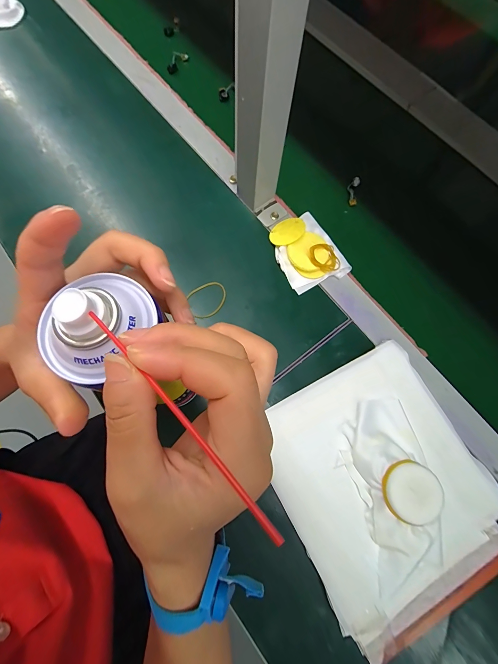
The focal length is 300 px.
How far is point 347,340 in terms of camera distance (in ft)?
1.219

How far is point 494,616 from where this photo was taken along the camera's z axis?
0.983 ft

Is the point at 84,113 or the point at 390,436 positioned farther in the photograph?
the point at 84,113

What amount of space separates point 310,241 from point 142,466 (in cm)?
34.2

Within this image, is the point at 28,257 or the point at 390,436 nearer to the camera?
the point at 28,257

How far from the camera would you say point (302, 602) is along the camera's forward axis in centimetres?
29.3

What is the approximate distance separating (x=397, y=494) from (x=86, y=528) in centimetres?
32.8

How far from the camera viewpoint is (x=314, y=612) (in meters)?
0.291

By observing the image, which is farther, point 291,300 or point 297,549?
point 291,300

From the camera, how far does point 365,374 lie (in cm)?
34.7

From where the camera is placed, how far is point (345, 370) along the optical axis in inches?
13.92

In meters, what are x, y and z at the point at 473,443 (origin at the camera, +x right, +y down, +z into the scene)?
(0.251, 0.125, 0.335)

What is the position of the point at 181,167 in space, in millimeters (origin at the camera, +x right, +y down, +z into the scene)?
(-101, -246, 447)

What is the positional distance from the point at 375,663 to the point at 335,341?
1.001ft

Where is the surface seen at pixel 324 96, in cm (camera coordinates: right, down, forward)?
(21.7, -67.4, 85.4)

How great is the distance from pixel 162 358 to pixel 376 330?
325mm

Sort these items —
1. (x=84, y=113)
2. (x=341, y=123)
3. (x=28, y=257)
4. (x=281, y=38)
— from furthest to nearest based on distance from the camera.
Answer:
(x=341, y=123)
(x=84, y=113)
(x=281, y=38)
(x=28, y=257)

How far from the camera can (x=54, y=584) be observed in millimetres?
245

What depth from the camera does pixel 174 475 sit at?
5.05 inches

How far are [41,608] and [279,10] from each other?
1.610 feet

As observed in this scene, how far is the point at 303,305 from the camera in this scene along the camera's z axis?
1.259 feet

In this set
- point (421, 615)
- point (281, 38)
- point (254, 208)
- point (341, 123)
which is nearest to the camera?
point (281, 38)

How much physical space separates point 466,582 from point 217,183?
0.550 meters
